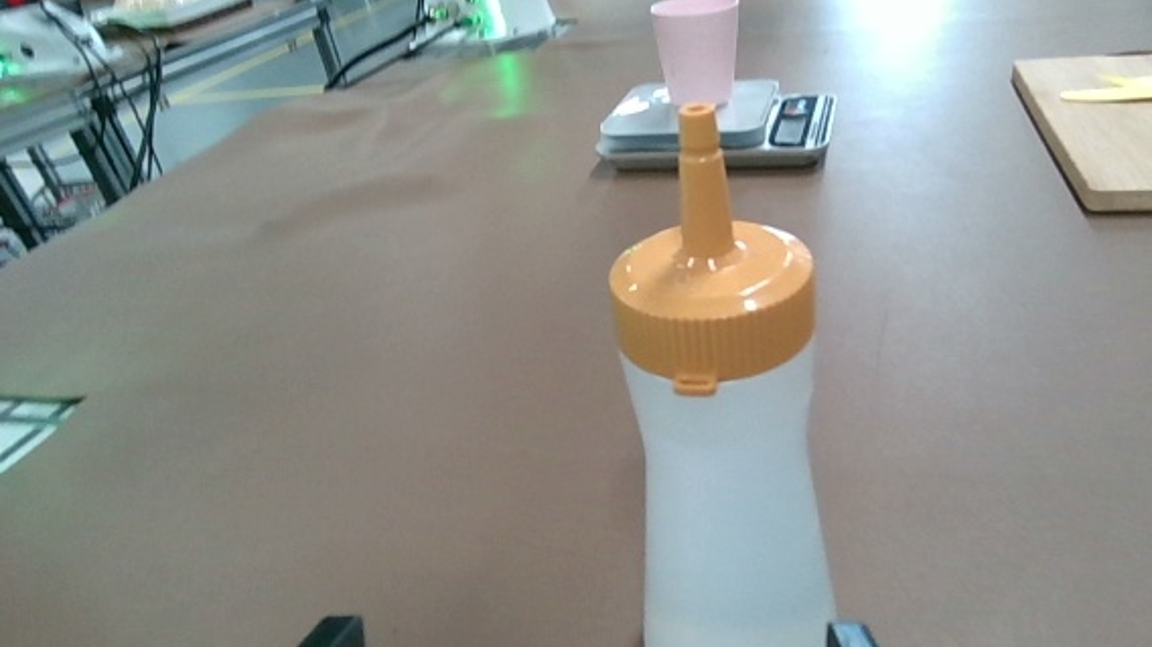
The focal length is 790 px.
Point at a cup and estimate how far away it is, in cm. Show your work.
Pixel: (696, 25)
Endpoints: (658, 49), (735, 49)
Size in the image = 735 - 658 = 77 px
Actual size ~ 6.6 cm
Distance = focal length * actual size / size in the image = 790 * 6.6 / 77 = 67.7 cm
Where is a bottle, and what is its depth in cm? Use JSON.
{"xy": [714, 297], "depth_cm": 18.6}
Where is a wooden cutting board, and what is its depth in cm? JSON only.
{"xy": [1124, 155], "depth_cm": 56.9}
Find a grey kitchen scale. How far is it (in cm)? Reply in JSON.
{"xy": [767, 126], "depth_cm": 67.6}
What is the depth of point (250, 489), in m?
0.394
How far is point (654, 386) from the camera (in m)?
0.200
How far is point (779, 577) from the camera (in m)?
0.243
